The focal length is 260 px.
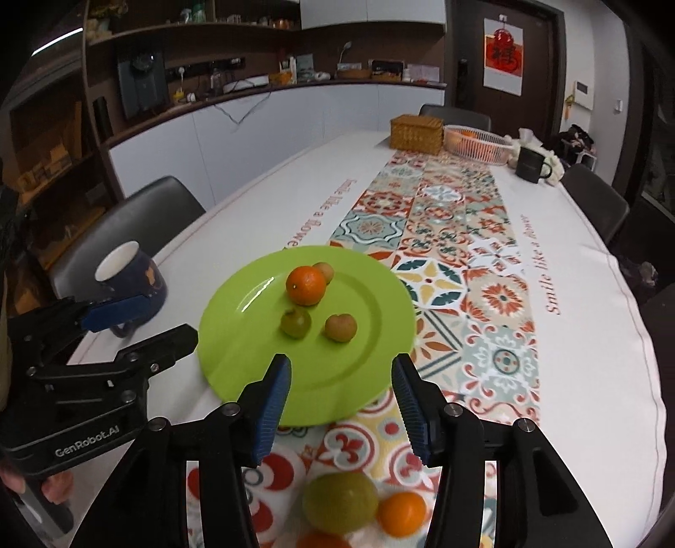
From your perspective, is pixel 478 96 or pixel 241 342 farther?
pixel 478 96

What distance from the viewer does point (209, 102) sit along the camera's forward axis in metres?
0.770

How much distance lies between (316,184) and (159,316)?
0.399 m

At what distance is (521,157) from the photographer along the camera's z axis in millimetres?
555

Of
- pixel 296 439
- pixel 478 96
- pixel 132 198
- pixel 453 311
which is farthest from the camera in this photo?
pixel 478 96

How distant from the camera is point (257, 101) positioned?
1014 millimetres

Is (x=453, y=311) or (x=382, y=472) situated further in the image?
(x=453, y=311)

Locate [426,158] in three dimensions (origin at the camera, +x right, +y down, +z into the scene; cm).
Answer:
(24.6, -38.1, 65.3)

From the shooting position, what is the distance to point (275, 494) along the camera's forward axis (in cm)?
14.8

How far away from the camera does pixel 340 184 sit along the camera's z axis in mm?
515

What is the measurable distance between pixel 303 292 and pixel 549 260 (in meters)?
0.386

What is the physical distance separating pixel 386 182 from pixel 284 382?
1.640 feet

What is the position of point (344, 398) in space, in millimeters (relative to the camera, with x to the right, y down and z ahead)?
(2, 84, 191)

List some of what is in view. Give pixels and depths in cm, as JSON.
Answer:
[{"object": "patterned table runner", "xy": [460, 261], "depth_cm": 32.3}, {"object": "larger yellow-green fruit", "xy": [340, 500], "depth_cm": 11.5}, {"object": "small tan-brown fruit", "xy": [324, 272], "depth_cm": 27.8}]

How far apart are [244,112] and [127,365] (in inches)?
51.46

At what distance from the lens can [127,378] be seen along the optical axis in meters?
0.080

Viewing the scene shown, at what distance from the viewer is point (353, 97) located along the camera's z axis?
1465 millimetres

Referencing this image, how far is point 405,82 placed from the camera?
4.243 feet
